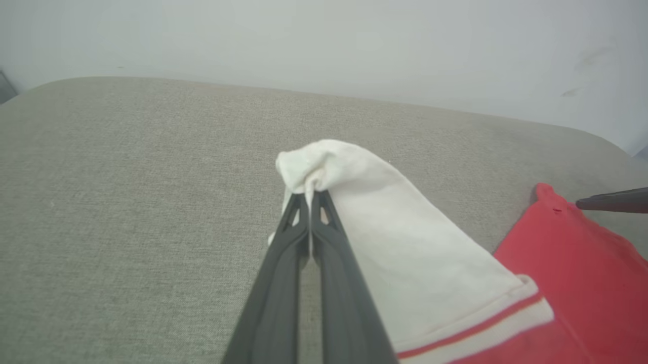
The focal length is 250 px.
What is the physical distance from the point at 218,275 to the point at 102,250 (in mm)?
87

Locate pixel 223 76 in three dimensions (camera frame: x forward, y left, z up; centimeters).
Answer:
(54.7, 21.9, 21.9)

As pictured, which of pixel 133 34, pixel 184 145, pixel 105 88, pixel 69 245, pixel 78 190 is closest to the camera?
pixel 69 245

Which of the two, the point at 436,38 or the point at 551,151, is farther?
the point at 436,38

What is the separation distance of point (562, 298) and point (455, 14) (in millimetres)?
530

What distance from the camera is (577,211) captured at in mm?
265

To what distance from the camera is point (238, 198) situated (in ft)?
0.715

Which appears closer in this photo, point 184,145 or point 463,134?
point 184,145

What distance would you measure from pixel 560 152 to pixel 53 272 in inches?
24.23

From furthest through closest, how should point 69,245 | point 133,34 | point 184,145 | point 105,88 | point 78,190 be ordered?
point 133,34, point 105,88, point 184,145, point 78,190, point 69,245

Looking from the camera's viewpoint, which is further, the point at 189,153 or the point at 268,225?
the point at 189,153

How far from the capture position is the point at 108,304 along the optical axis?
15.1 cm

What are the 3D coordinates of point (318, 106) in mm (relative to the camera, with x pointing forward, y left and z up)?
(364, 6, 100)

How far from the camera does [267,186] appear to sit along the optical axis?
9.15 inches

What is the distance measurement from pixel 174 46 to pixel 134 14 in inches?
3.28

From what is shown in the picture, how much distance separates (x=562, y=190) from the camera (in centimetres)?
29.9

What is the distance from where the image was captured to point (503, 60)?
0.568 m

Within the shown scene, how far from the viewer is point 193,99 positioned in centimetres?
33.6

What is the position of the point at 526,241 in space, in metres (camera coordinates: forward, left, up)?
(0.231, -0.197, -0.065)

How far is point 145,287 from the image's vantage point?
0.160 meters

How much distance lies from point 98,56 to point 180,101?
362 mm

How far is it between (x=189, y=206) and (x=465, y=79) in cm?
65.7

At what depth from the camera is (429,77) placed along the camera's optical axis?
0.583 metres
